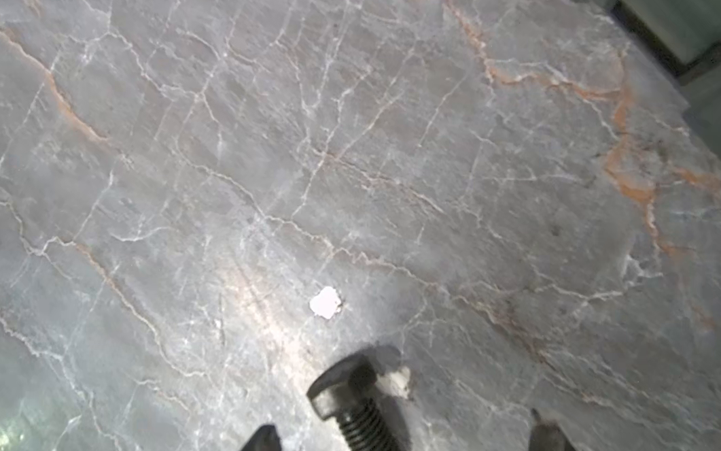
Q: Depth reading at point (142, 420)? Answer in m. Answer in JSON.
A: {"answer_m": 0.156}
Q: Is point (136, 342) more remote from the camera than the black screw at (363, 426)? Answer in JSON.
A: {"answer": true}
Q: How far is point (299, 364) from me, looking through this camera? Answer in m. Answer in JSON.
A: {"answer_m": 0.143}
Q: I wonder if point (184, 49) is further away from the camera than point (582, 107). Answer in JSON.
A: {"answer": true}
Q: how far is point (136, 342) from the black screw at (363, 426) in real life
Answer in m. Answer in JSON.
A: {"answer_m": 0.080}
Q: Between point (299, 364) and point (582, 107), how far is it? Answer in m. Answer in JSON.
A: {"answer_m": 0.108}
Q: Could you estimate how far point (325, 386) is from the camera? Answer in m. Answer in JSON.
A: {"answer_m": 0.125}
